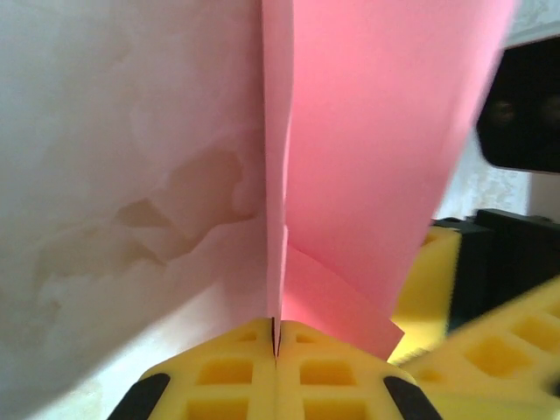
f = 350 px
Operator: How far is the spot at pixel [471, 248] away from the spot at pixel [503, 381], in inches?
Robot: 2.6 inches
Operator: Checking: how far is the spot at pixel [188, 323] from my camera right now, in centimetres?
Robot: 10.6 centimetres
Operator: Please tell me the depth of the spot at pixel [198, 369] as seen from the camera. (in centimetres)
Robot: 6.6 centimetres
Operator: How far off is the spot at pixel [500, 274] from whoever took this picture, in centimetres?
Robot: 12.9 centimetres
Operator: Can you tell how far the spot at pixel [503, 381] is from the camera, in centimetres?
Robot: 6.9 centimetres
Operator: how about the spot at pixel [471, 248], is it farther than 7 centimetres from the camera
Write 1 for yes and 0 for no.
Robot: 1
